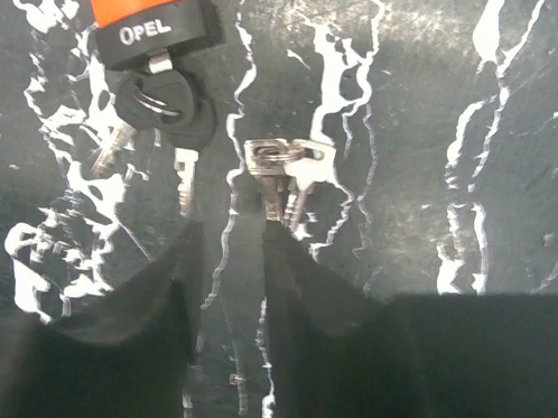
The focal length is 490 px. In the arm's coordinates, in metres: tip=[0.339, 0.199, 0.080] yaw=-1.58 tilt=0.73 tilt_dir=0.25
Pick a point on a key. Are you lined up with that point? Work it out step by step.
Key: pixel (310, 170)
Going straight down, the gripper lands at: (252, 183)
Gap right in the image ≈ 0.025 m
Gap up in the image ≈ 0.006 m
Image right, in the arm's axes = (cos(yaw), sin(yaw)) = (cos(-1.58), sin(-1.58)) = (-0.009, -1.000)
Image up, in the arm's axes = (-sin(yaw), cos(yaw)) = (1.000, -0.009)
Move = gap right * image right + gap up * image up = 0.025 * (-0.009, -1.000) + 0.006 * (1.000, -0.009) = (0.006, -0.025) m
Goal = tip + move = (0.339, 0.199) + (0.006, -0.025) = (0.345, 0.174) m
Length of the move = sqrt(0.006^2 + (-0.025)^2) = 0.026 m
Lined up (within 0.02 m)? 0.026 >= 0.02, so no
